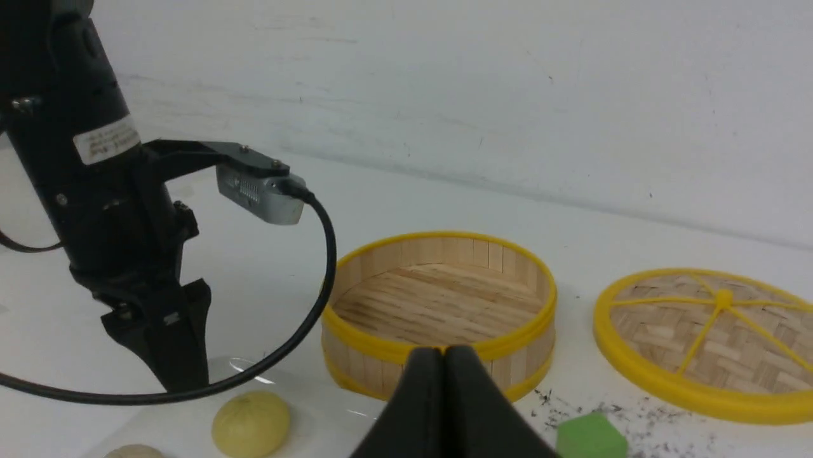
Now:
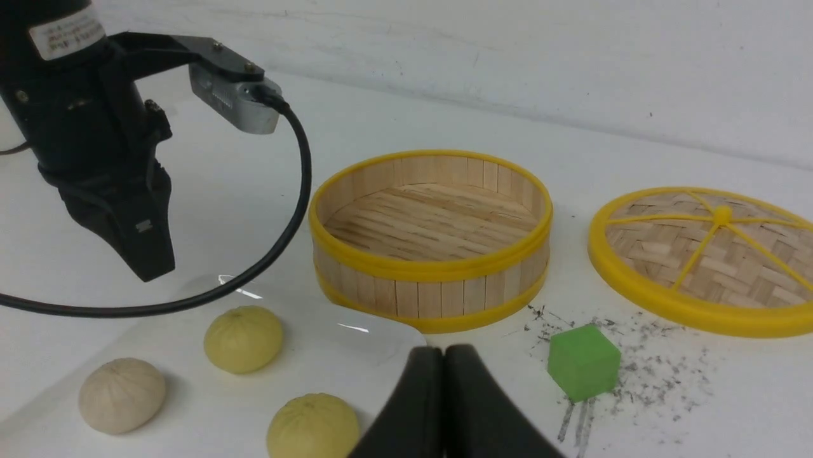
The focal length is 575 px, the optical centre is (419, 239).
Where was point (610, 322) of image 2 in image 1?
[616, 407]
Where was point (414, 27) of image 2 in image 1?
[421, 113]
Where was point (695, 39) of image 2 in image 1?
[690, 126]
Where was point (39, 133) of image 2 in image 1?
[74, 234]
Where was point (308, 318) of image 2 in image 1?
[315, 402]
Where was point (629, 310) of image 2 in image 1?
[636, 395]
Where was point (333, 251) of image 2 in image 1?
[342, 335]
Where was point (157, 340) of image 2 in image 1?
[166, 424]
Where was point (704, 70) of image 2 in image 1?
[699, 154]
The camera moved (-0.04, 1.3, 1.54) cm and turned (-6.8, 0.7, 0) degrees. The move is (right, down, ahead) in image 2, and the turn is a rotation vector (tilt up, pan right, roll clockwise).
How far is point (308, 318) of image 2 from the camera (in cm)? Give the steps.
Same point in image 1: (315, 402)
Lens distortion: small
Corrected for the turn = (315, 402) rotated by (6.8, -0.7, 0) degrees = (311, 331)
Disparity in y = 331 - 318 = 13 px
Pixels from centre = 331 - 239 = 92 px
Depth = (focal length × move down - pixels from centre × move ahead) / disparity = (575 × 1.3 - 92 × 1.54) / 13 = (747.5 - 141.68) / 13 = 605.82 / 13 = 46.6 cm
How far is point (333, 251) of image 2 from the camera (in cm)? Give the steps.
Same point in image 1: (342, 335)
Lens distortion: small
Corrected for the turn = (342, 335) rotated by (6.8, -0.7, 0) degrees = (336, 266)
Disparity in y = 266 - 251 = 15 px
Pixels from centre = 266 - 239 = 27 px
Depth = (focal length × move down - pixels from centre × move ahead) / disparity = (575 × 1.3 - 27 × 1.54) / 15 = (747.5 - 41.58) / 15 = 705.92 / 15 = 47.1 cm
